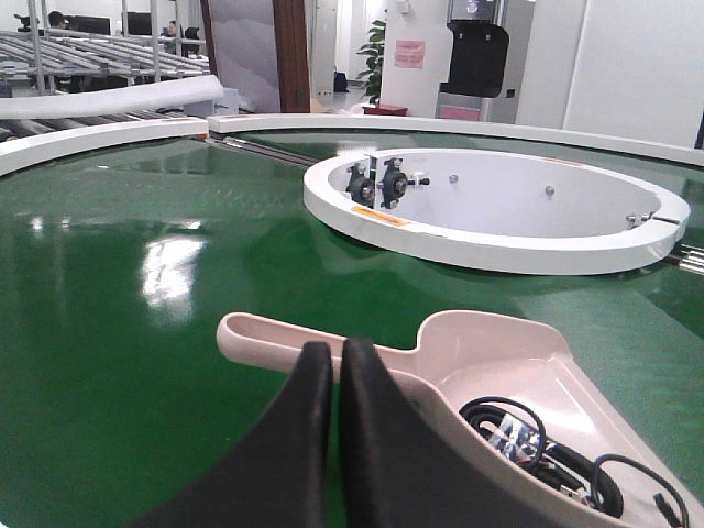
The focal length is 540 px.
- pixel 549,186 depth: 43.6 in
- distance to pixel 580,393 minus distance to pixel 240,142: -35.3 in
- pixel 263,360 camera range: 11.6 in
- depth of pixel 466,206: 45.7 in
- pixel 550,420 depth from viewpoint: 15.2 in
